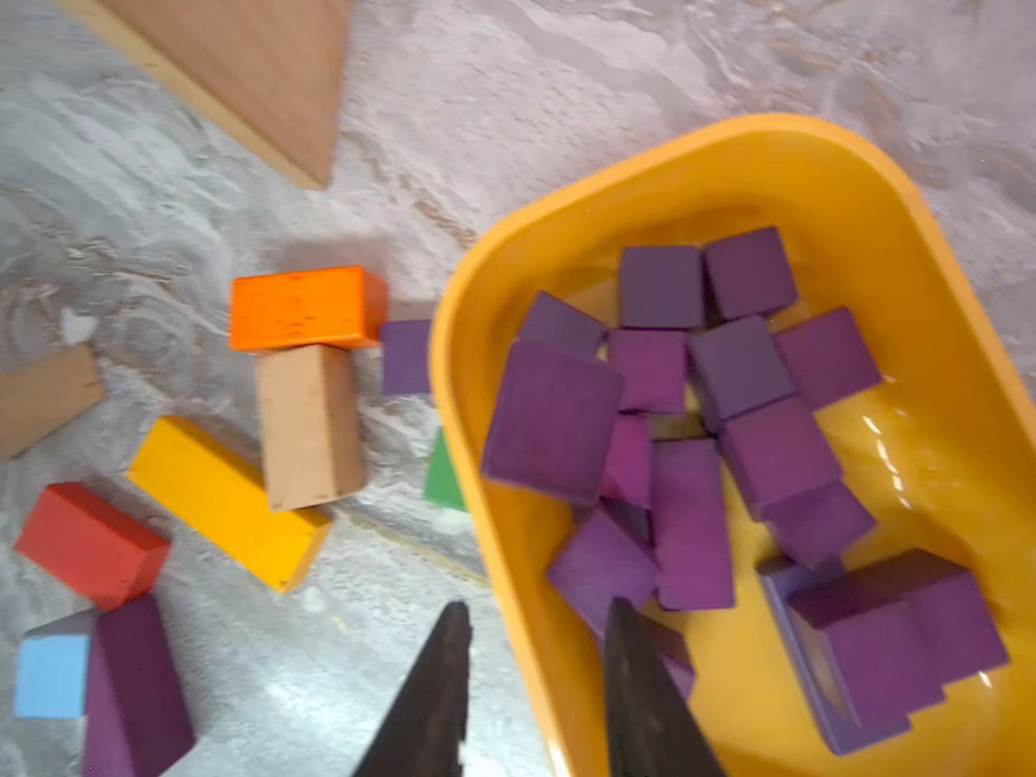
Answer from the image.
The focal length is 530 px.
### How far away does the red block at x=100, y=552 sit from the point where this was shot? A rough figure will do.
0.23m

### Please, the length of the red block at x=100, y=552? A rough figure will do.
0.06m

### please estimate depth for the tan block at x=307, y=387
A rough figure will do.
0.22m

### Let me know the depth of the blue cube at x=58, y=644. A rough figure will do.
0.21m

